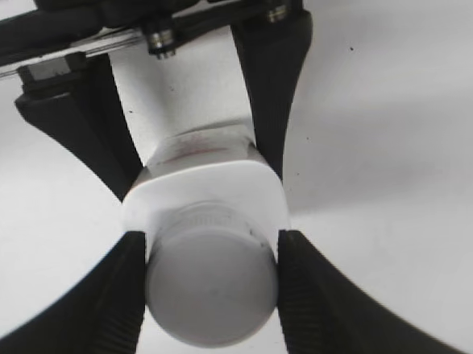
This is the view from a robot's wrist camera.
Operator: What forward advance puts the fingertips level with the yili changqing bottle seen at (x=208, y=187)? Use centimetres. Use a full sentence.
Robot: The approach-axis offset between the TCP and the yili changqing bottle seen at (x=208, y=187) is 1.6cm.
Operator: My fingers need to get to the white cap seen at (x=211, y=292). Left or right, up or down, forward or back, by how much each? Use centimetres. Use a full sentence.
Robot: From the current fingertip position, the white cap seen at (x=211, y=292) is reached by moving 0.1cm left, 0.1cm down and 1.3cm back.
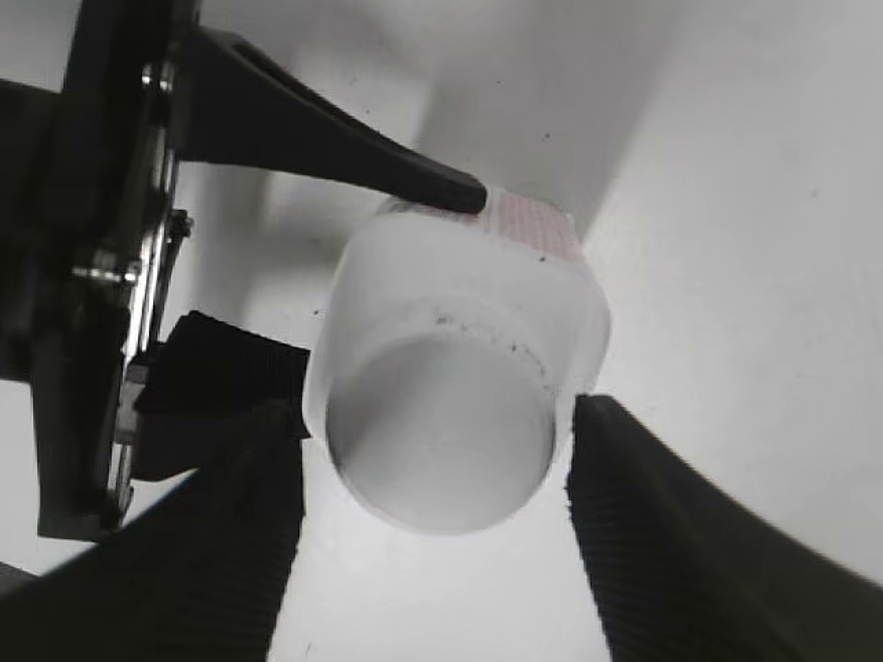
Operator: My fingers need to get to the cap. Left or right, up or down, forward or back, by how much each? Use centimetres. Use a full sentence.
Robot: From the current fingertip position, the cap is reached by moving 0.0cm right, 0.9cm up and 0.9cm back.
